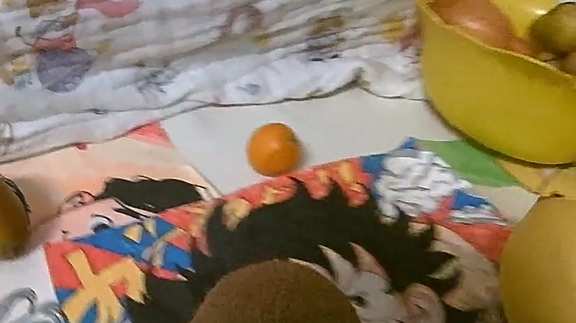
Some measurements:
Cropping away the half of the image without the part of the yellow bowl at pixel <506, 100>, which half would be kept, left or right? right
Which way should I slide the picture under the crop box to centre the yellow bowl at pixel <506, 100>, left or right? left
